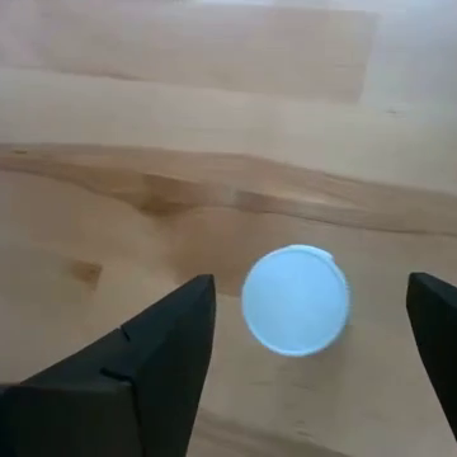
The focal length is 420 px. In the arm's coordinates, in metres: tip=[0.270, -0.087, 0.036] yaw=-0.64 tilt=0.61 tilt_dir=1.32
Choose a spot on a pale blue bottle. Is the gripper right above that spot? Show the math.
Pale blue bottle: at (296, 301)
Spot straight below the gripper: (321, 295)
Gap right in the image ≈ -0.005 m
Gap up in the image ≈ -0.003 m
Image right, in the arm's axes = (cos(yaw), sin(yaw)) = (cos(-0.64), sin(-0.64)) = (0.802, -0.597)
Image up, in the arm's axes = (-sin(yaw), cos(yaw)) = (0.597, 0.802)
Move = gap right · image right + gap up · image up = -0.005 · (0.802, -0.597) + (-0.003) · (0.597, 0.802) = (-0.006, 0.001) m
Goal = tip + move = (0.270, -0.087) + (-0.006, 0.001) = (0.264, -0.086) m
Distance to move = √((-0.006)² + 0.001²) = 0.006 m
Lined up (within 0.02 m)? 0.006 < 0.02, so yes
